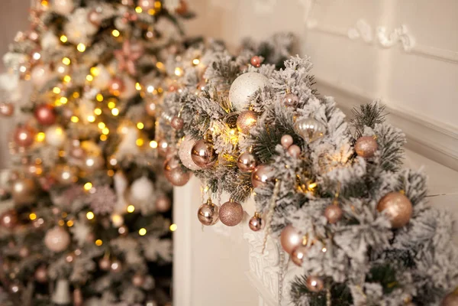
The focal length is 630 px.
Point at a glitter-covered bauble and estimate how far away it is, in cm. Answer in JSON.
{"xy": [246, 89], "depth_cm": 147.2}
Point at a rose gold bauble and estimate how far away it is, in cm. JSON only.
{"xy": [396, 209], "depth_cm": 118.8}
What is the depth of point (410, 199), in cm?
122.6
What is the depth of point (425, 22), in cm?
170.6
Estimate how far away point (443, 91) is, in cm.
167.1
